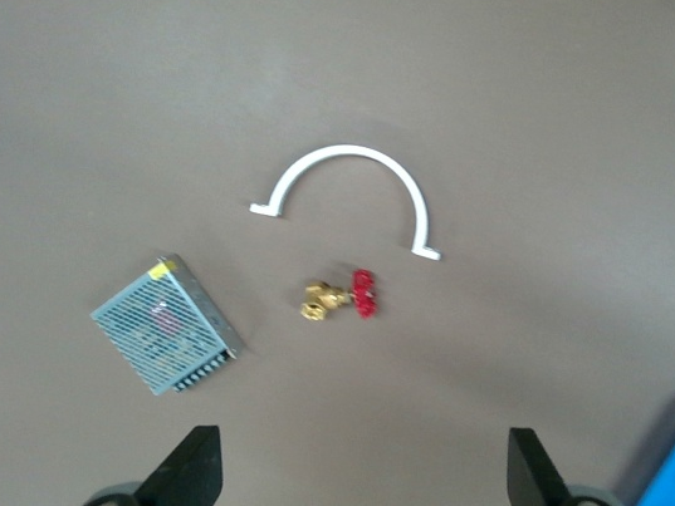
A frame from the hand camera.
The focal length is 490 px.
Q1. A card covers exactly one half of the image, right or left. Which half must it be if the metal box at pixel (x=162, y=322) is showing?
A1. right

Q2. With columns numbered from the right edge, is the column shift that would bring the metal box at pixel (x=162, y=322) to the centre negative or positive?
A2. negative

